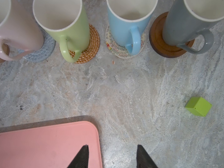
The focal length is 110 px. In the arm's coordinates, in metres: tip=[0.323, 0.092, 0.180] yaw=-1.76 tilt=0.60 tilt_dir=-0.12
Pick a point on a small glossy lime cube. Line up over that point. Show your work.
Small glossy lime cube: pixel (199, 106)
Spot straight below the gripper: (114, 121)
Offset right in the picture ≈ 0.184 m
Offset up in the picture ≈ 0.036 m
Picture right, in the arm's axes = (cos(yaw), sin(yaw)) = (cos(-1.76), sin(-1.76)) = (-0.188, -0.982)
Picture up, in the arm's axes = (-sin(yaw), cos(yaw)) = (0.982, -0.188)
Move = offset right × picture right + offset up × picture up = 0.184 × (-0.188, -0.982) + 0.036 × (0.982, -0.188) = (0.001, -0.187) m
Goal = tip + move = (0.323, 0.092) + (0.001, -0.187) = (0.324, -0.095) m
Length of the move = √(0.001² + (-0.187)²) = 0.187 m
Lined up already (within 0.02 m)? 0.187 ≥ 0.02, so no
